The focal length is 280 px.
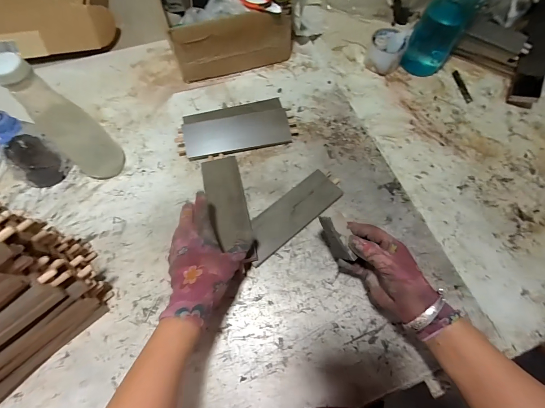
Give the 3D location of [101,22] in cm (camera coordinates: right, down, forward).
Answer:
(-37.7, -39.9, 60.9)

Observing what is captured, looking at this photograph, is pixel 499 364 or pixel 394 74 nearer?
pixel 499 364

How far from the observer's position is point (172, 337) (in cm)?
29.0

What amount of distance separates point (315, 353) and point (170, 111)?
527mm

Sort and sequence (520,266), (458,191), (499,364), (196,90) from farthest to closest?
(196,90)
(458,191)
(520,266)
(499,364)

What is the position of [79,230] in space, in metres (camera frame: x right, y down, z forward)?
(-0.336, 0.046, 0.481)

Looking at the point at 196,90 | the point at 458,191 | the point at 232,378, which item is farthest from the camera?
the point at 196,90

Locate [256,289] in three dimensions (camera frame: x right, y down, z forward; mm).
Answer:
(-26, 136, 439)

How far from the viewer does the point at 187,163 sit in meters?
0.54

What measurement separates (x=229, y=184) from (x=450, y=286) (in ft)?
1.31

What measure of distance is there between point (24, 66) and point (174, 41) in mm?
263

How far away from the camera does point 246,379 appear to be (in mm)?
389

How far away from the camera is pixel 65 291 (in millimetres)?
343

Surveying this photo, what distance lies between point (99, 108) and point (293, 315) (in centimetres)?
56.9

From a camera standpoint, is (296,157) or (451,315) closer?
(451,315)

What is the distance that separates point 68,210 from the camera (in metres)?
0.50

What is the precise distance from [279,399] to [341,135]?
0.47 metres

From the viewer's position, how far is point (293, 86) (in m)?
0.62

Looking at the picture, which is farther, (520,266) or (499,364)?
(520,266)

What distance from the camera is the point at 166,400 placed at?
26.4cm

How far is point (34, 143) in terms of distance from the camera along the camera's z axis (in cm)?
46.2

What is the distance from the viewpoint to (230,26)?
52.6 cm

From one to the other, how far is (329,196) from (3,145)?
21.26 inches
